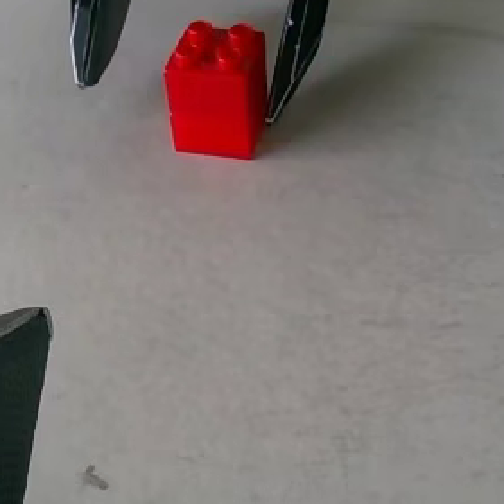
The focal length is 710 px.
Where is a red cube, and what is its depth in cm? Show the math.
Location: (212, 86)
Endpoints: (215, 26), (215, 156)
Apparent size = 156 - 26 = 130 px
Real size ≈ 4.7 cm
Distance from the camera = focal length · real size / apparent size = 710 · 4.7 / 130 = 25.7 cm
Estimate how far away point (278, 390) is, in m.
0.200
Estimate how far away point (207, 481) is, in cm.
18.3
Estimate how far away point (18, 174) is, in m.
0.268
